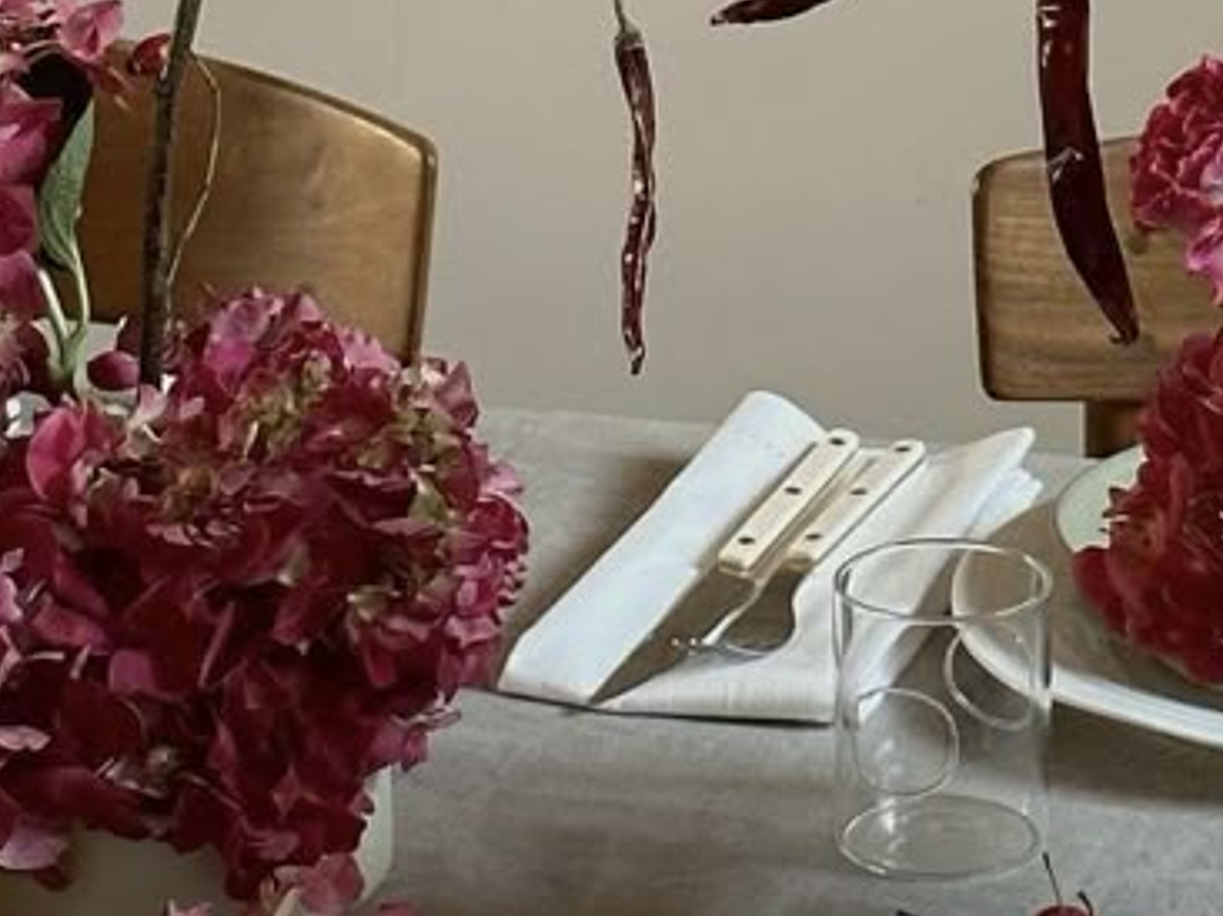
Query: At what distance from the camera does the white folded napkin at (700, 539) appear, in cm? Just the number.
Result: 222.4
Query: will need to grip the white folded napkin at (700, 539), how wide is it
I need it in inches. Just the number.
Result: 4.2
